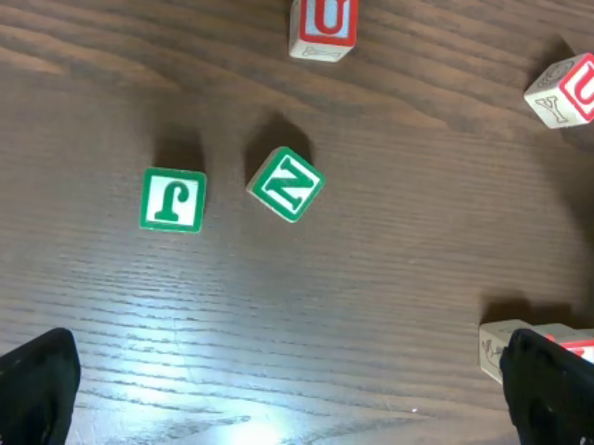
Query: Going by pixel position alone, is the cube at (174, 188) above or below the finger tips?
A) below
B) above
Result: B) above
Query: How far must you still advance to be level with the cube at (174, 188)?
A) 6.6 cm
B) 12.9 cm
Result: B) 12.9 cm
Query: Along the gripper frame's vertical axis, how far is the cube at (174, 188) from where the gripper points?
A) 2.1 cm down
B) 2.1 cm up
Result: A) 2.1 cm down
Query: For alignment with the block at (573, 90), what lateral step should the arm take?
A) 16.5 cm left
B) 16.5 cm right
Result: B) 16.5 cm right
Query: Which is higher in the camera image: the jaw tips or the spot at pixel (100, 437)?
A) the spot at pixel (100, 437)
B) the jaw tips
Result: B) the jaw tips
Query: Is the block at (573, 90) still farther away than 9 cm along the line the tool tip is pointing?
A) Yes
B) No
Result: A) Yes
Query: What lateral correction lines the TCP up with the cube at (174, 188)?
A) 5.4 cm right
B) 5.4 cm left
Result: B) 5.4 cm left
